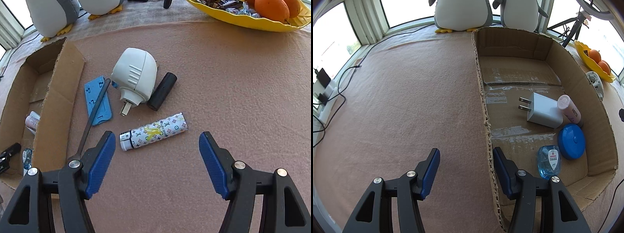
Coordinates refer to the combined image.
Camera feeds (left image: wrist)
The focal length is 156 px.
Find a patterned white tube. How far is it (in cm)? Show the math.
Pixel: (154, 131)
Endpoints: (120, 144), (185, 121)
Apparent size = √((185 − 120)² + (144 − 121)²) = 69 px
Real size ≈ 8.1 cm
Distance from the camera = focal length × real size ÷ apparent size = 156 × 8.1 ÷ 69 = 18.3 cm
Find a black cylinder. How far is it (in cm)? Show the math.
Pixel: (161, 91)
Endpoints: (150, 108), (173, 74)
Apparent size = √((173 − 150)² + (108 − 74)²) = 41 px
Real size ≈ 5.4 cm
Distance from the camera = focal length × real size ÷ apparent size = 156 × 5.4 ÷ 41 = 20.5 cm
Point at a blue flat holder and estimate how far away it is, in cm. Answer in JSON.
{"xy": [102, 112], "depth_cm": 20.9}
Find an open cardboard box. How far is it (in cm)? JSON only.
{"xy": [55, 92], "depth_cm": 18.4}
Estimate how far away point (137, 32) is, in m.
0.285
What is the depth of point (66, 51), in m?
0.215
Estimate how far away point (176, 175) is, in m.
0.154
